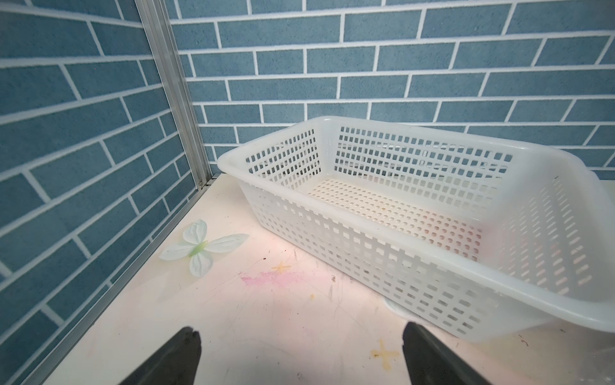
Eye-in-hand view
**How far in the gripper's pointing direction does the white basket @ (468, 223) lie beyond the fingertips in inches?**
8 inches

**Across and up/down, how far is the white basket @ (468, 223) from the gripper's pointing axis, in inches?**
Right by 10 inches and down by 3 inches

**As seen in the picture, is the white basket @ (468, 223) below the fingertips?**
No

